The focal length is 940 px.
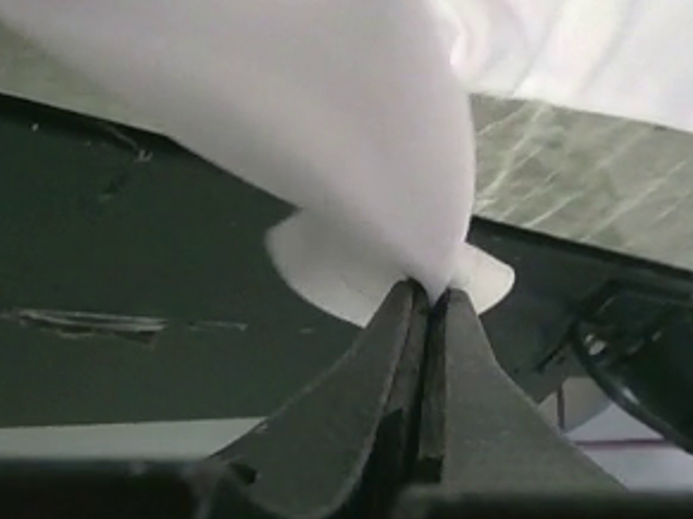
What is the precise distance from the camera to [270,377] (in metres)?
0.394

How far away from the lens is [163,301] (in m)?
0.324

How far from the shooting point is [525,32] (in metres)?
0.313

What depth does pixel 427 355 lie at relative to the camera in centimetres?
11.3

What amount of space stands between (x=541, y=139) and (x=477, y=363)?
0.906 feet

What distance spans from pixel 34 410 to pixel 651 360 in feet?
1.153

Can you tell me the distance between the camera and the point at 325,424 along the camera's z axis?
9.1cm

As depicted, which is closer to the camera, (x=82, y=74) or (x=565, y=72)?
(x=82, y=74)

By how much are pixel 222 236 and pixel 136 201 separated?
0.125 feet

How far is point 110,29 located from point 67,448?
7.83 inches

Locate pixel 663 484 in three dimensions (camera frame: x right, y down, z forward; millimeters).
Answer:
(273, 195, 789)

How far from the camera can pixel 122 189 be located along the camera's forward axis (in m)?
0.281

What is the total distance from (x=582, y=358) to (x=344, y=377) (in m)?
0.450

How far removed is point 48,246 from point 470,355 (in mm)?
198

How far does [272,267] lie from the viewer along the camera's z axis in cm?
34.1

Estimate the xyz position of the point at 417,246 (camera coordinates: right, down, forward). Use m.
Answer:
(0.012, -0.002, 0.148)

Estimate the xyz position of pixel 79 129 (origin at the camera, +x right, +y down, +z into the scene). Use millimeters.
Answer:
(-71, -35, 260)

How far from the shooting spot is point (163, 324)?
333 millimetres

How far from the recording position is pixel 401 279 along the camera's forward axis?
0.147 metres
